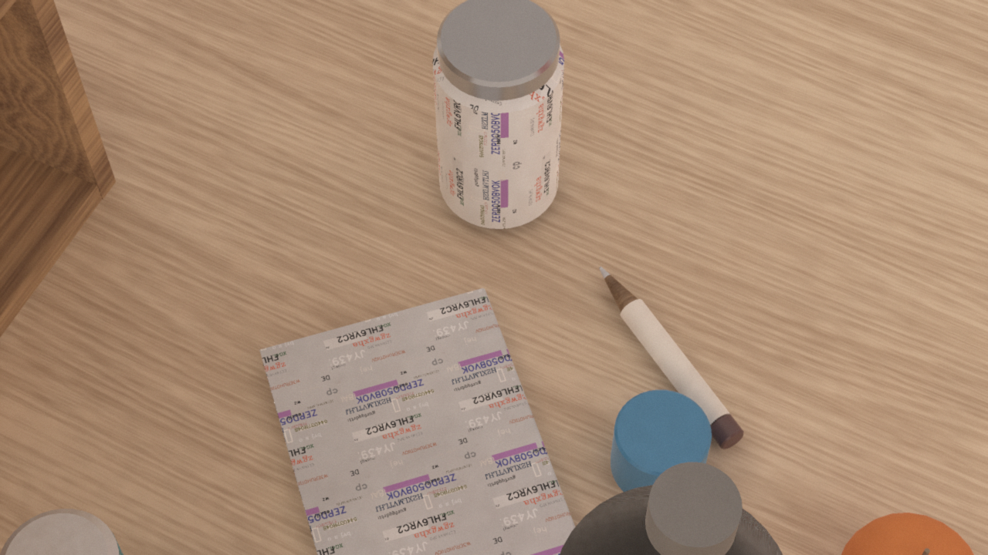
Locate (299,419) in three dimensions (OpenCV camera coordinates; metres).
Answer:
(-0.105, 0.077, 0.872)

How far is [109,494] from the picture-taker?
2.830 ft

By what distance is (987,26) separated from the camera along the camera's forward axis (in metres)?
1.036

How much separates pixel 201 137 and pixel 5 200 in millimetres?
122

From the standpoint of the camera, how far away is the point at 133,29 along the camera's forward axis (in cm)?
103.8

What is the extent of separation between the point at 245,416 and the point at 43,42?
8.93 inches

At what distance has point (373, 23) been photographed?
1040mm

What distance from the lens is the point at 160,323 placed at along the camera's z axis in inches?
36.21

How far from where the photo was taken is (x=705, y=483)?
52.4 centimetres

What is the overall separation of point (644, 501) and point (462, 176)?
0.384 m

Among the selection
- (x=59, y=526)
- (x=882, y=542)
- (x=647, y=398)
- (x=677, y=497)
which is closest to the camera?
(x=677, y=497)

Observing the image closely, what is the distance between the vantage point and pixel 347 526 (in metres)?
0.839

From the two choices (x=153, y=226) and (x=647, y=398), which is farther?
(x=153, y=226)

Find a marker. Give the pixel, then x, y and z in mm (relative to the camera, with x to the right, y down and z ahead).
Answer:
(674, 362), at (99, 47, 888)

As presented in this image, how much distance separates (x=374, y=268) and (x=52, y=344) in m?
0.187

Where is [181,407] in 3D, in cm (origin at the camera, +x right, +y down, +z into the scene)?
(-17.2, 7.2, 89.1)

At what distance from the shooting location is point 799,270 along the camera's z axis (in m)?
0.937

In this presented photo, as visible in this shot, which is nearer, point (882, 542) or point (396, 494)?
point (882, 542)
